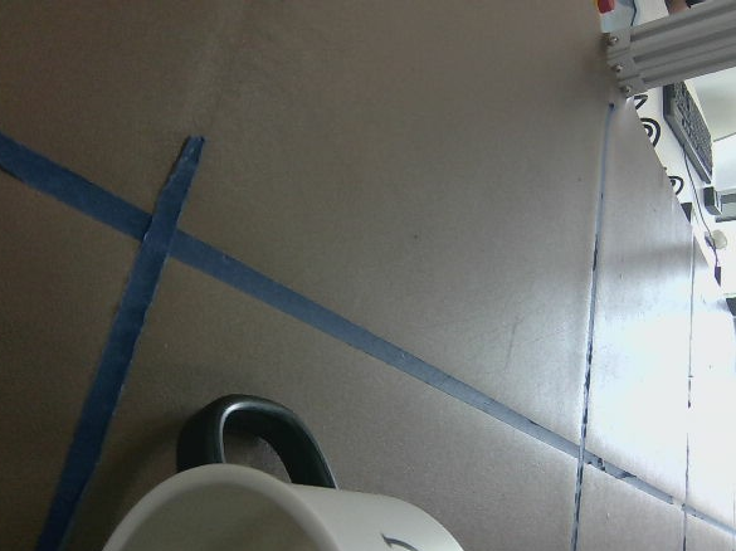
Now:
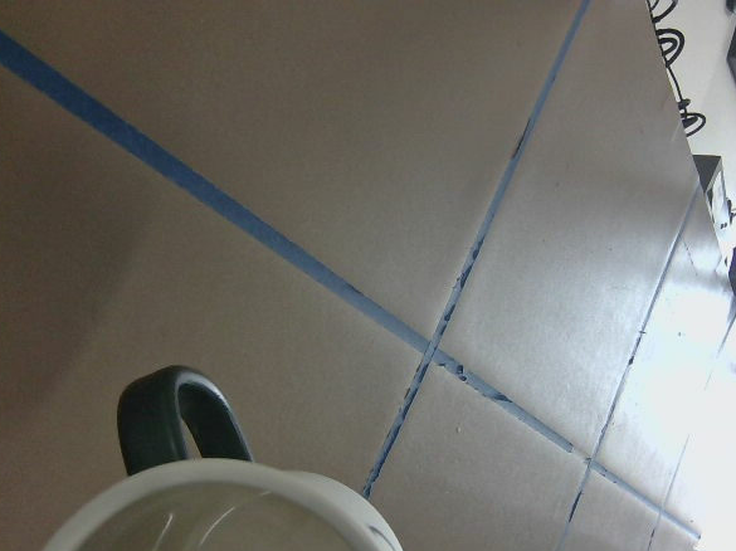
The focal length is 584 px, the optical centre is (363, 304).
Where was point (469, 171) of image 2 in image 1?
[574, 292]
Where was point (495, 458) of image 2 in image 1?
[631, 531]
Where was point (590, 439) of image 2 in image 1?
[681, 486]
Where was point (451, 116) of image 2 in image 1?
[557, 254]
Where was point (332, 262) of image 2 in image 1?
[517, 405]
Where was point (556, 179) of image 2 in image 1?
[620, 273]
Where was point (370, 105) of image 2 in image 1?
[516, 268]
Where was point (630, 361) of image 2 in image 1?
[689, 405]
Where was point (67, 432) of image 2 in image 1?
out of view
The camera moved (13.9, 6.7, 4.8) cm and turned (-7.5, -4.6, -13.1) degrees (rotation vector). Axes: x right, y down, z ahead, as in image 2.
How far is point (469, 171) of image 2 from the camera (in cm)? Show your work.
In image 1: (574, 292)
Lens distortion: small
Without the rotation = (574, 292) rotated by (7.5, 4.6, 13.1) degrees = (636, 270)
Parallax in x = 636 - 469 = 167 px
Pixels from centre = 636 - 363 = 273 px
Depth = (focal length × move right - pixels from centre × move ahead) / parallax = (584 × 13.9 - 273 × 4.8) / 167 = (8117.6 - 1310.4) / 167 = 6807.2 / 167 = 40.8 cm
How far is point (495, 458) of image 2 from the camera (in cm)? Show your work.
In image 1: (631, 531)
Lens distortion: small
Without the rotation = (631, 531) rotated by (7.5, 4.6, 13.1) degrees = (625, 512)
Parallax in x = 625 - 495 = 130 px
Pixels from centre = 625 - 363 = 262 px
Depth = (focal length × move right - pixels from centre × move ahead) / parallax = (584 × 13.9 - 262 × 4.8) / 130 = (8117.6 - 1257.6) / 130 = 6860 / 130 = 52.8 cm
